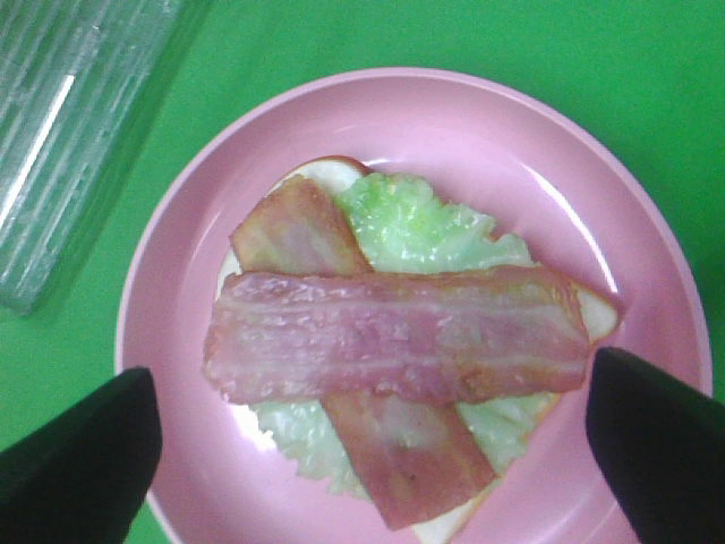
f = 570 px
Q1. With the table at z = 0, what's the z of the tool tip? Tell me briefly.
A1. The drop is 10.7 centimetres.

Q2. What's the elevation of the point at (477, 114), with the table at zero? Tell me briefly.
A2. It's 2.0 centimetres up.

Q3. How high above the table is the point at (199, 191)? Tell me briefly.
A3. Its height is 2.5 centimetres.

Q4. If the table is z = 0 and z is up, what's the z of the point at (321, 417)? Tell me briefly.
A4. Its height is 3.1 centimetres.

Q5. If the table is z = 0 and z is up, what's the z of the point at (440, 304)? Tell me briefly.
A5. It's 2.9 centimetres up.

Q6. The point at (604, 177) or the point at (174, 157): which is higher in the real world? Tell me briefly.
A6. It's the point at (604, 177).

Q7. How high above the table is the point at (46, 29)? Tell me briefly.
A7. It's 0.0 centimetres up.

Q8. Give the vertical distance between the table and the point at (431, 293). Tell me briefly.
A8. Its height is 2.9 centimetres.

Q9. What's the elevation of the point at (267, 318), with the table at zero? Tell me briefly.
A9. Its height is 3.3 centimetres.

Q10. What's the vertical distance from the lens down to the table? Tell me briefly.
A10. It's 22.5 centimetres up.

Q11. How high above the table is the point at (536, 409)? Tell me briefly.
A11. It's 2.6 centimetres up.

